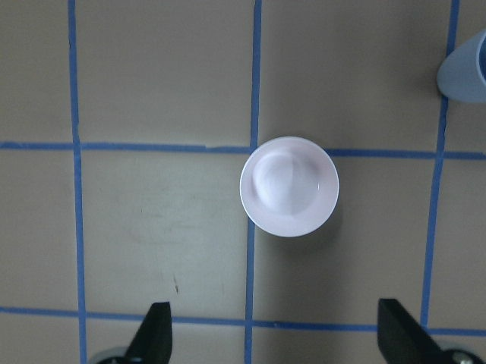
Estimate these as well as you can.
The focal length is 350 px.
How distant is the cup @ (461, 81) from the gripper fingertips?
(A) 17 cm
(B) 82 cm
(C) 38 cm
C
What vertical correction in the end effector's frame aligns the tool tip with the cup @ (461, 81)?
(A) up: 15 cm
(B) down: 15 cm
A
